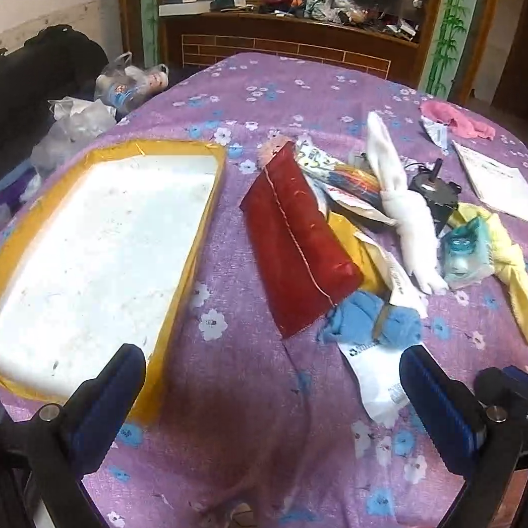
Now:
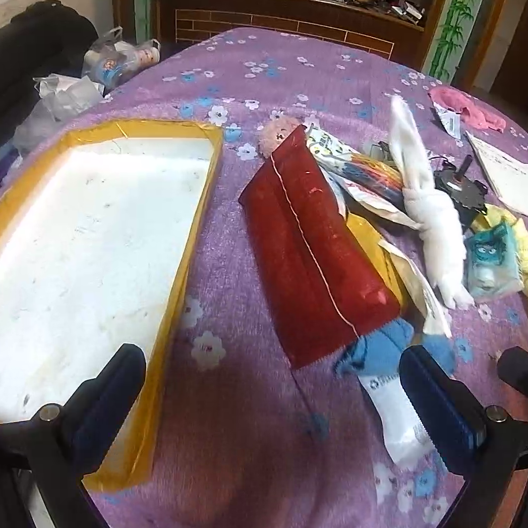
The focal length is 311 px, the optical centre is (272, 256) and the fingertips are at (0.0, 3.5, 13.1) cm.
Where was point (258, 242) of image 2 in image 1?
[255, 239]
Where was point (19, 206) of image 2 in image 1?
[51, 212]
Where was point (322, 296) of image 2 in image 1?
[305, 277]
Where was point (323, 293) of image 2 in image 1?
[305, 274]
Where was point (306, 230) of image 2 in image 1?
[292, 226]
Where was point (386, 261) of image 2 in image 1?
[360, 248]
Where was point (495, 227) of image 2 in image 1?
[470, 221]
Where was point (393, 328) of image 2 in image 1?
[364, 301]
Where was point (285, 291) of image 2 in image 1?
[276, 276]
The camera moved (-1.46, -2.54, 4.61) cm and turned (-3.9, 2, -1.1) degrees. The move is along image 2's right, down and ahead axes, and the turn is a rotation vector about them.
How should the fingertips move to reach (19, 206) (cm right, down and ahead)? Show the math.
In image 1: (51, 212)
Lens distortion: too large to triangulate
Depth by eye: about 21.8 cm
Right of the camera: about -23.8 cm
Down from the camera: about -4.7 cm
Offset = (right, down, depth) - fingertips = (-23.8, -4.7, 21.8) - (0.0, 3.5, 13.1) = (-23.8, -8.2, 8.7) cm
Between the fingers? no
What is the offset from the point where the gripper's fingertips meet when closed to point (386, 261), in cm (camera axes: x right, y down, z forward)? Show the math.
In image 1: (360, 248)
Lens distortion: too large to triangulate
Depth by eye: about 22.2 cm
Right of the camera: about 8.6 cm
Down from the camera: about 0.4 cm
Offset = (right, down, depth) - fingertips = (8.6, 0.4, 22.2) - (0.0, 3.5, 13.1) = (8.6, -3.1, 9.1) cm
Between the fingers? no
